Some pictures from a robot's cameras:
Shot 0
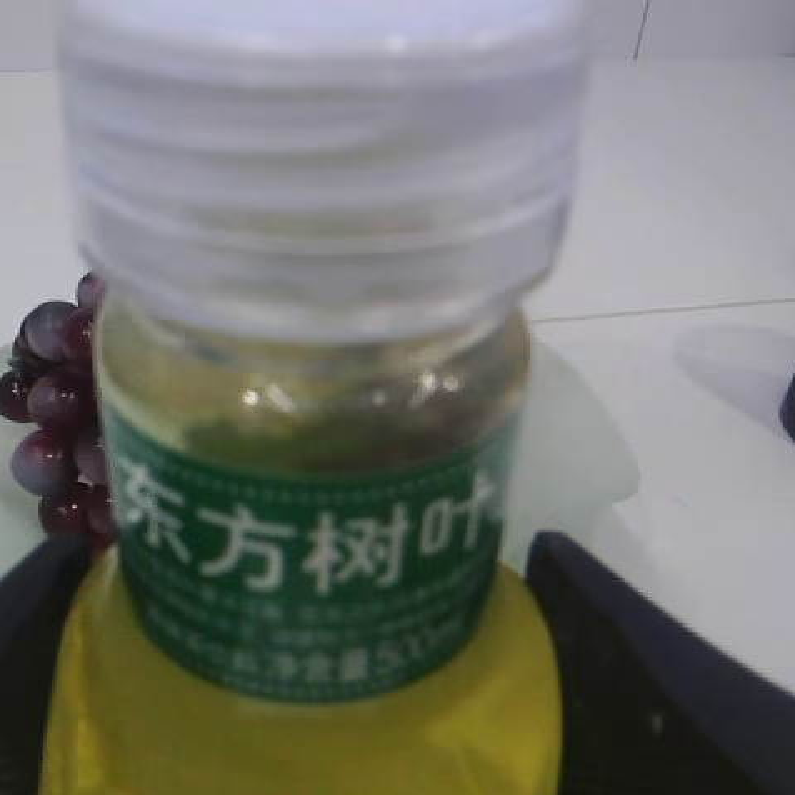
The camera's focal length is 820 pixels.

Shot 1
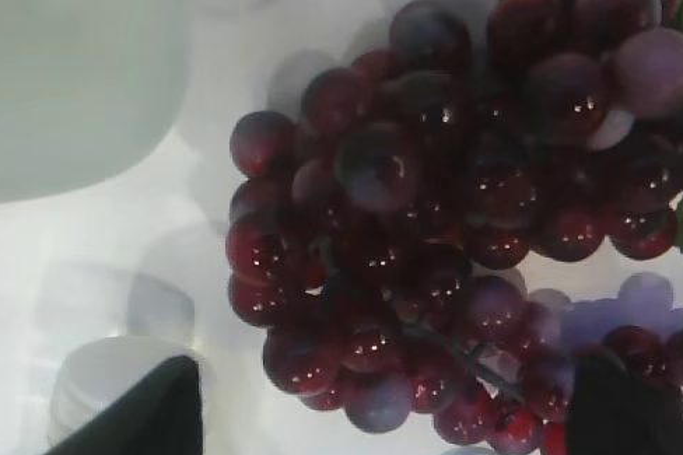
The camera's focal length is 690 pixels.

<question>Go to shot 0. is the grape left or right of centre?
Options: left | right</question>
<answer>left</answer>
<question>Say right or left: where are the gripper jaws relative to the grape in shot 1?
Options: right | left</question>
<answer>left</answer>
